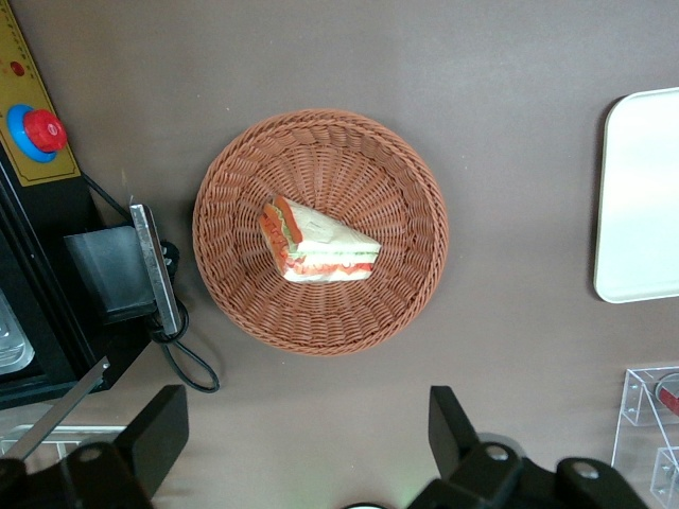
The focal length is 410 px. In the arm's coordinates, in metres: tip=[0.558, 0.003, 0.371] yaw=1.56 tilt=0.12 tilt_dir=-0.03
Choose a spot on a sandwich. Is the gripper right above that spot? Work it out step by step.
Sandwich: pixel (318, 244)
Where the gripper would land: (329, 233)
Offset right in the image ≈ -0.010 m
Offset up in the image ≈ -0.004 m
Image right, in the arm's axes = (cos(yaw), sin(yaw)) = (cos(1.56), sin(1.56)) = (0.011, 1.000)
Image up, in the arm's axes = (-sin(yaw), cos(yaw)) = (-1.000, 0.011)
Move = offset right × image right + offset up × image up = -0.010 × (0.011, 1.000) + (-0.004) × (-1.000, 0.011) = (0.004, -0.010) m
New position = tip + move = (0.558, 0.003) + (0.004, -0.010) = (0.562, -0.007) m
Distance to move = √(0.004² + (-0.010)²) = 0.011 m
Lined up (within 0.02 m)? 0.011 < 0.02, so yes
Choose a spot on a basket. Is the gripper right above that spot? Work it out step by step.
Basket: pixel (407, 266)
Where the gripper would land: (329, 233)
Offset right in the image ≈ 0.096 m
Offset up in the image ≈ -0.060 m
Image right, in the arm's axes = (cos(yaw), sin(yaw)) = (cos(1.56), sin(1.56)) = (0.011, 1.000)
Image up, in the arm's axes = (-sin(yaw), cos(yaw)) = (-1.000, 0.011)
Move = offset right × image right + offset up × image up = 0.096 × (0.011, 1.000) + (-0.060) × (-1.000, 0.011) = (0.061, 0.095) m
New position = tip + move = (0.558, 0.003) + (0.061, 0.095) = (0.619, 0.098) m
Distance to move = √(0.061² + 0.095²) = 0.113 m
Lined up (within 0.02 m)? 0.113 ≥ 0.02, so no
